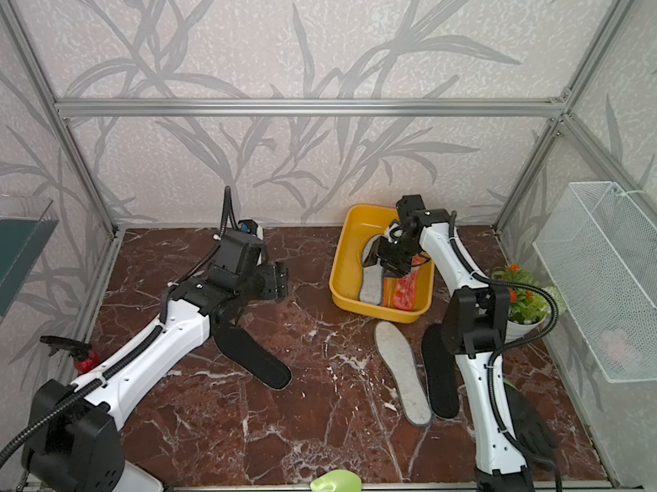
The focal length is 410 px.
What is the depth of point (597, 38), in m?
0.845
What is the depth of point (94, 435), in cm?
40.8
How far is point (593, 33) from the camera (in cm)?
85.4
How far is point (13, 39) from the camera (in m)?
0.818
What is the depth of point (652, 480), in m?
0.764
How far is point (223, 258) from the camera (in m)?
0.626
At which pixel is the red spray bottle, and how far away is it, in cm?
(55, 343), 80.1 cm
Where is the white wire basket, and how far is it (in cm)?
(652, 321), 61.8 cm
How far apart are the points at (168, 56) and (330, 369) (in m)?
0.783
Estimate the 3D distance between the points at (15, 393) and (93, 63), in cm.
72.6
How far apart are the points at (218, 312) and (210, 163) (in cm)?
62.7
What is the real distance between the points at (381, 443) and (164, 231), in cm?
82.0
